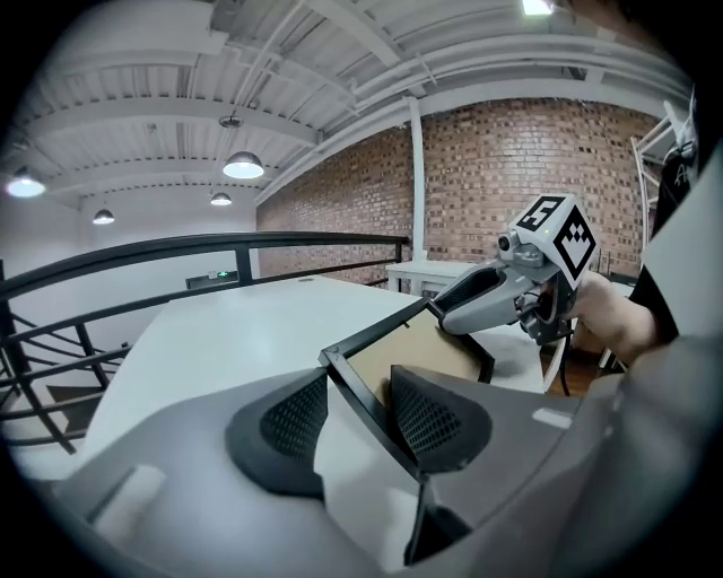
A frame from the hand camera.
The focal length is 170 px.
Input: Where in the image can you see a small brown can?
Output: This image doesn't seem to have a small brown can in it.
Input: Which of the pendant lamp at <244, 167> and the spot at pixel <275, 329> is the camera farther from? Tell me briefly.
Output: Farther: the pendant lamp at <244, 167>
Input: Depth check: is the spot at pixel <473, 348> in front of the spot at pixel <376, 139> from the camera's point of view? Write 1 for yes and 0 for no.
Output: 1
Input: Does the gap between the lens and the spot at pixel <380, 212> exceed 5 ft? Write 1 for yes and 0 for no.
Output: 1
